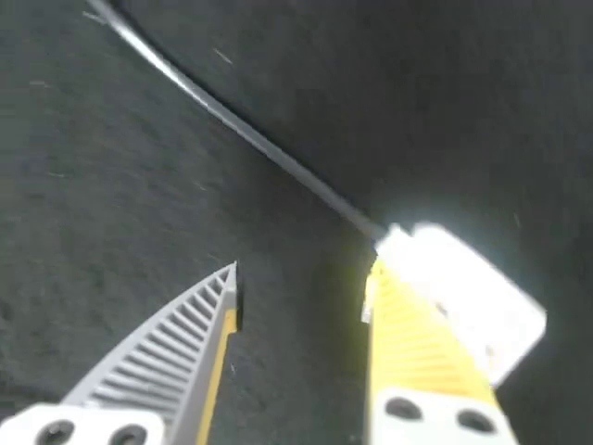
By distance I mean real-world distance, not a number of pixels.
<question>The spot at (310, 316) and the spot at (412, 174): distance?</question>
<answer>6.4 centimeters</answer>
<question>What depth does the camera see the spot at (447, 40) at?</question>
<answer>14.9 centimeters</answer>
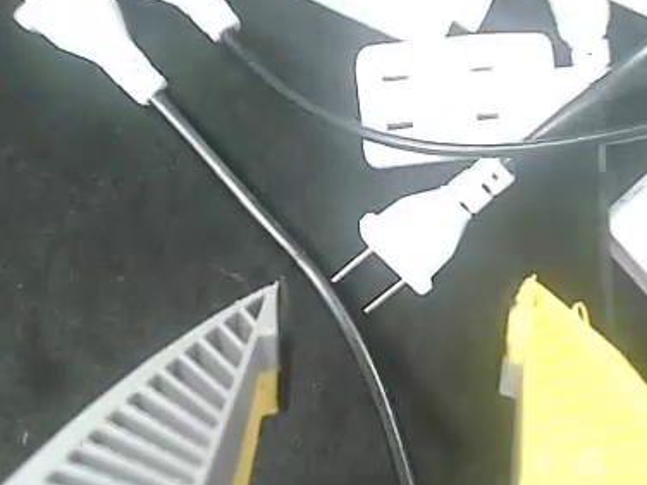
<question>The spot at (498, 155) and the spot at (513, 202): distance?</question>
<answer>1.6 centimeters</answer>
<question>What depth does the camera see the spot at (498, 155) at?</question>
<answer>18.8 centimeters</answer>
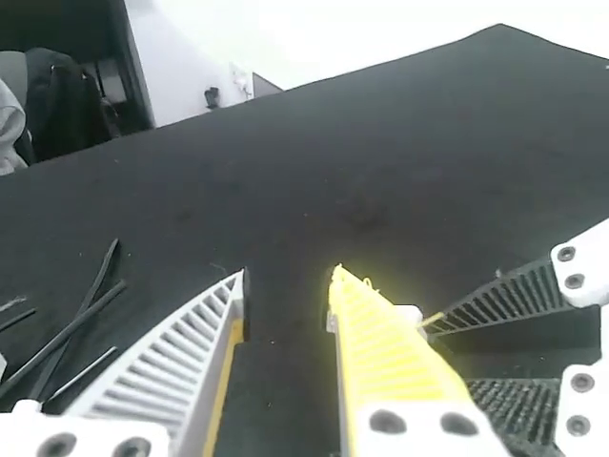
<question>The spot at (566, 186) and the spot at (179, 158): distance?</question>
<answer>38.6 centimeters</answer>
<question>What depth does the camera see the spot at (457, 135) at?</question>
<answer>48.9 centimeters</answer>
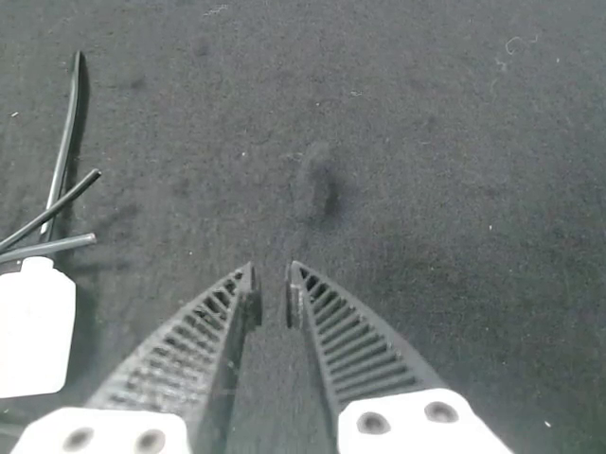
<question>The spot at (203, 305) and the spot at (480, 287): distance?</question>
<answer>12.8 centimeters</answer>
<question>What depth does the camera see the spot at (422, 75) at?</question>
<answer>22.8 centimeters</answer>
